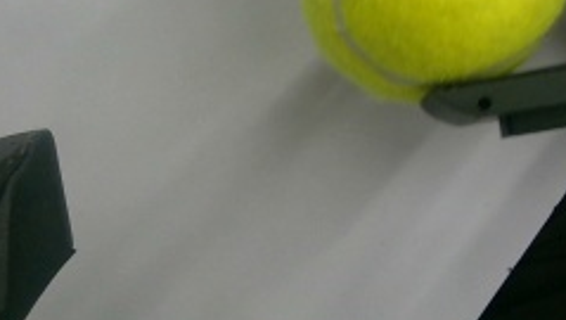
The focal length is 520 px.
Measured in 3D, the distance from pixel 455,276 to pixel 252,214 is 12 centimetres.
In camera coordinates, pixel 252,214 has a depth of 21 centimetres.
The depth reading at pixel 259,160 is 22 centimetres.
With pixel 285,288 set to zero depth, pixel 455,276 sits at 5 centimetres.
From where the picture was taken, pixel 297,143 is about 23 centimetres away.
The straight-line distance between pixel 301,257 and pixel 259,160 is 4 centimetres.
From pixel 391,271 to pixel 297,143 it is 7 centimetres.
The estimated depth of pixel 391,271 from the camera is 24 centimetres.
